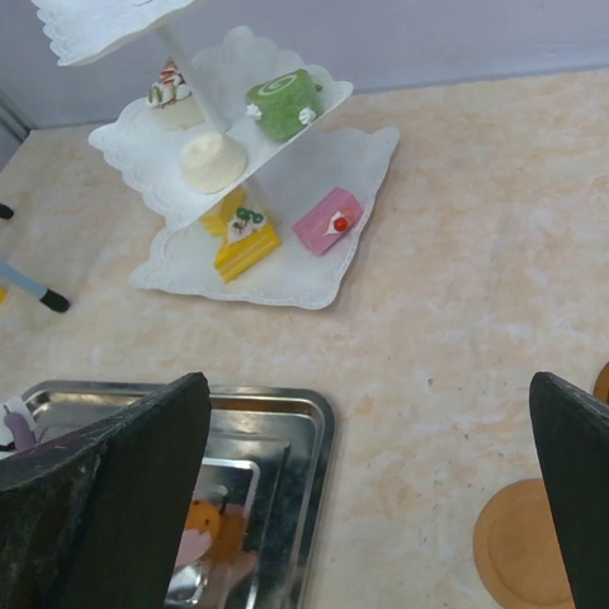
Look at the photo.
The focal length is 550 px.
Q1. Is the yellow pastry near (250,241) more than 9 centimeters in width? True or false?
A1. false

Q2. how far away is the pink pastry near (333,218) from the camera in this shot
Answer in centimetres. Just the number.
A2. 54.0

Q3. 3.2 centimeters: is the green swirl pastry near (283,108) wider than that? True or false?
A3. true

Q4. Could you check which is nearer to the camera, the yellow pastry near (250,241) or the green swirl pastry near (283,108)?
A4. green swirl pastry

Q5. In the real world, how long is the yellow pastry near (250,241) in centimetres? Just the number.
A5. 6.6

